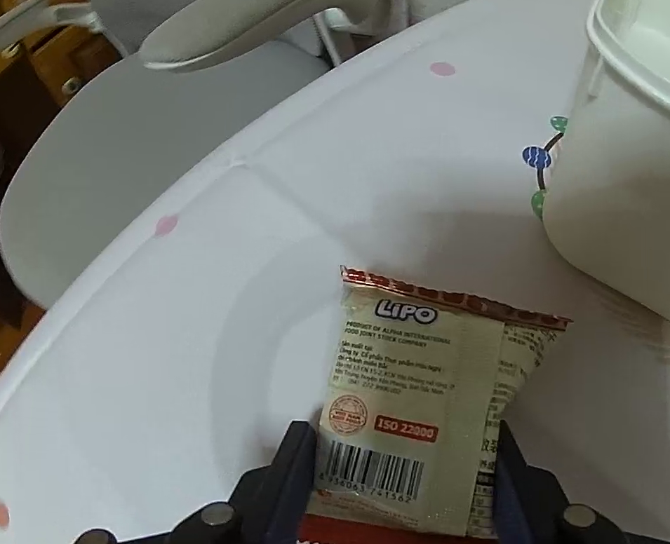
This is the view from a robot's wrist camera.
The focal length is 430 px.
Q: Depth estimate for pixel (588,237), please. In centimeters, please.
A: about 12.0cm
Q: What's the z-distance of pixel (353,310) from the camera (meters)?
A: about 0.126m
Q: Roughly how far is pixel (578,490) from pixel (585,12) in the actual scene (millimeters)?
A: about 303mm
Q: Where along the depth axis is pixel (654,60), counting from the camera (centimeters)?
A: about 19.6cm
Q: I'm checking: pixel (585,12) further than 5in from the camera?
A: yes
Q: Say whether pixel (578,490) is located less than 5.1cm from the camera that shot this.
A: no
